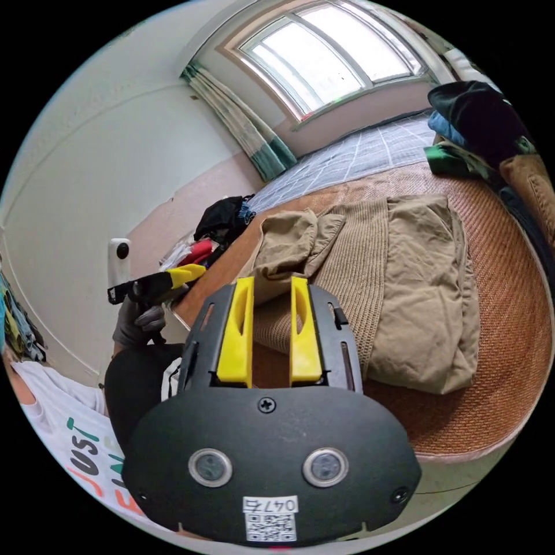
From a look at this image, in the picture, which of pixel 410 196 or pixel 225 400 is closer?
pixel 225 400

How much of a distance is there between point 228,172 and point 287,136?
104.7 centimetres

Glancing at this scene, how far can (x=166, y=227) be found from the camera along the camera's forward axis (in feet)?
5.08

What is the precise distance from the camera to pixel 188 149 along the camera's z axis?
1576 mm

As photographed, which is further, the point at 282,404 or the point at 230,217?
the point at 230,217

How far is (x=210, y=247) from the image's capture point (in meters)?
0.92

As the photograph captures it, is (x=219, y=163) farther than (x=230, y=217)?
Yes

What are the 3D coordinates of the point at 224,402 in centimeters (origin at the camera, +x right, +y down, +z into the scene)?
(-2.0, 4.2, 4.7)

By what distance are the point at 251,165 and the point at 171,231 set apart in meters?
1.66

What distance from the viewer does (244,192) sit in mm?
2193

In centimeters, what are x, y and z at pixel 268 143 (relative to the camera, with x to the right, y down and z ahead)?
(-16.7, -207.8, 190.9)

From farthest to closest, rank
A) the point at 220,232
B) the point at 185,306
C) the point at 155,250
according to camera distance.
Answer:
1. the point at 155,250
2. the point at 220,232
3. the point at 185,306

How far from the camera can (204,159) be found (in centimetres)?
174.7

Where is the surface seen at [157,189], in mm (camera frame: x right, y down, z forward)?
(-1454, -1106, 1422)

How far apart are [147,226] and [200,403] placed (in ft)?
6.92

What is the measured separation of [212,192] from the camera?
1.88 metres

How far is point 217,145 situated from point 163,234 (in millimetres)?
1586

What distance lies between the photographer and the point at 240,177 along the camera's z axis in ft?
7.00

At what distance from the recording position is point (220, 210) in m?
0.98

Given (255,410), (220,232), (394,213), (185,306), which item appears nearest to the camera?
(255,410)

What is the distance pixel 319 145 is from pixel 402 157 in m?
1.95

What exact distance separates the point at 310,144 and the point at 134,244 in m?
2.65

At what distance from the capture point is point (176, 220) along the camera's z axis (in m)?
1.62
